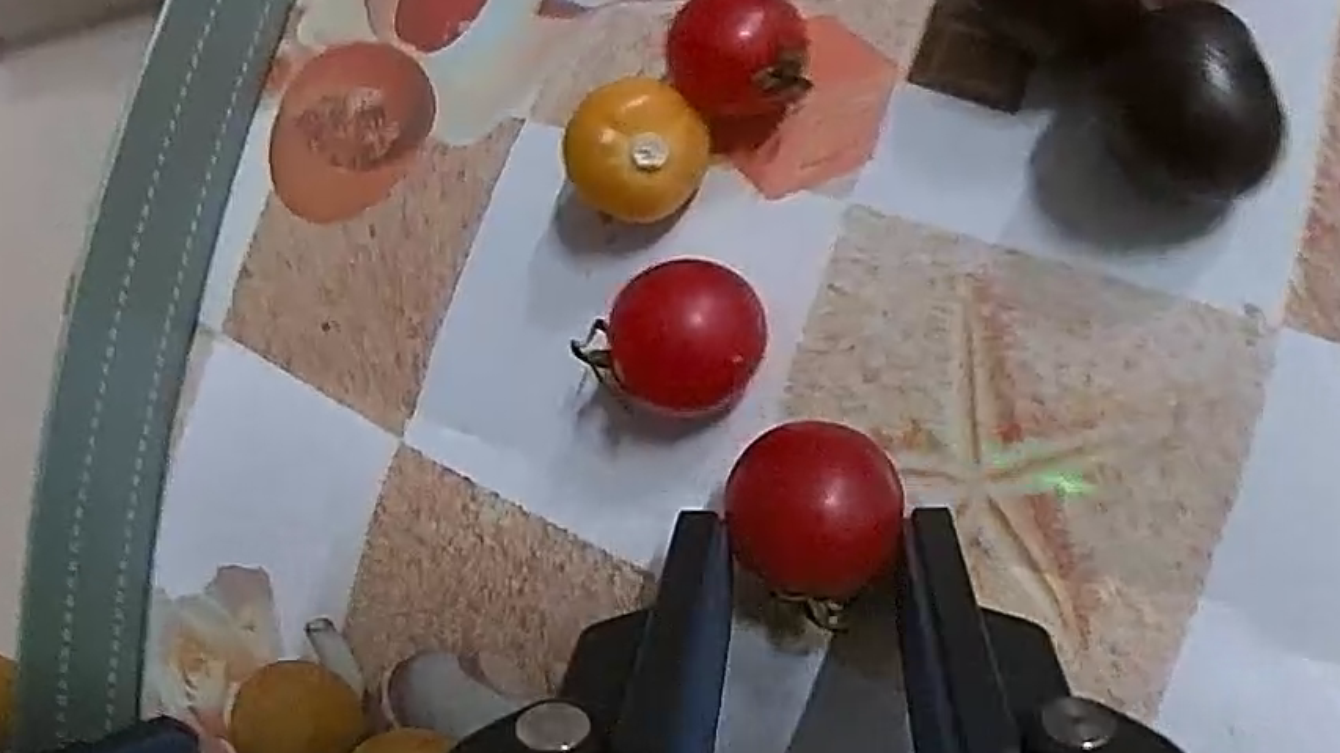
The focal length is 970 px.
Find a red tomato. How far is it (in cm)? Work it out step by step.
Pixel: (817, 506)
Edges: (724, 494), (902, 524)
Span in pixels = √((902 - 724)² + (524 - 494)²) = 181 px
Physical span ≈ 2.2 cm
Depth = focal length · physical span / span in pixels = 970 · 2.2 / 181 = 11.8 cm
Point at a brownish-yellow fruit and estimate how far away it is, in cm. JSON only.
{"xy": [294, 712], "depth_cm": 13.4}
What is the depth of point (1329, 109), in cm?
12.3
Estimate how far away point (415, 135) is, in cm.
17.8
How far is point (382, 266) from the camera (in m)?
0.172
